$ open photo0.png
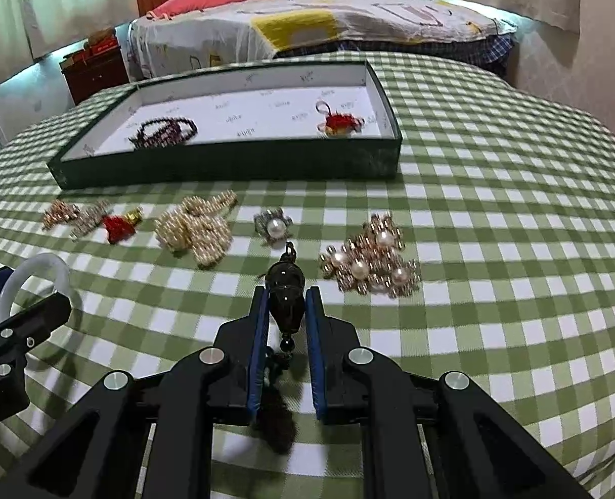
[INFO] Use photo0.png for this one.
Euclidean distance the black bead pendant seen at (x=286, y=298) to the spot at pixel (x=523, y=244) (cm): 16.5
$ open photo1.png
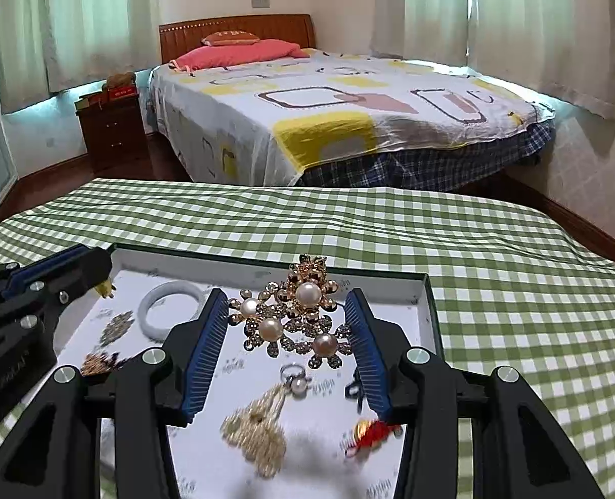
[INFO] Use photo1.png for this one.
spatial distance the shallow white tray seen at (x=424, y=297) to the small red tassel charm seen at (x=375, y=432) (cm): 13.0
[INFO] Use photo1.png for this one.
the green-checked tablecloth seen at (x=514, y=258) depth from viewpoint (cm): 32.0
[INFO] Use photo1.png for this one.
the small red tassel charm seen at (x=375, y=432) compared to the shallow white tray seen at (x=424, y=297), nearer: small red tassel charm
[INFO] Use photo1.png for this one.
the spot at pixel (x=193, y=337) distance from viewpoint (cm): 8.4
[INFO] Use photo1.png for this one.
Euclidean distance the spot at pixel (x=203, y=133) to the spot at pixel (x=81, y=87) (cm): 179.5
